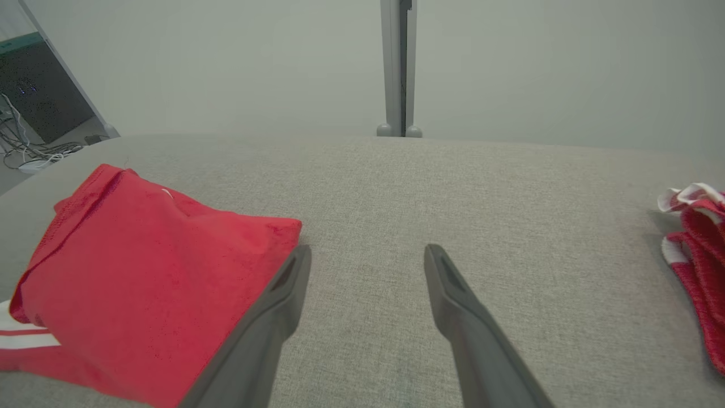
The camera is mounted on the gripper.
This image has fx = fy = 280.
Operator: Depth check: which is nearer the camera, the garment at pixel <130, 284> or the spot at <252, 182>?
Robot: the garment at pixel <130, 284>
Operator: Depth check: which is nearer the camera, the spot at <326, 61> or the spot at <154, 272>?
Robot: the spot at <154, 272>
Operator: Depth check: which is nearer the camera, the spot at <625, 305> or the spot at <563, 41>?
Robot: the spot at <625, 305>
Operator: Depth check: which is nearer the camera, the spot at <232, 276> or the spot at <137, 200>?
Robot: the spot at <232, 276>
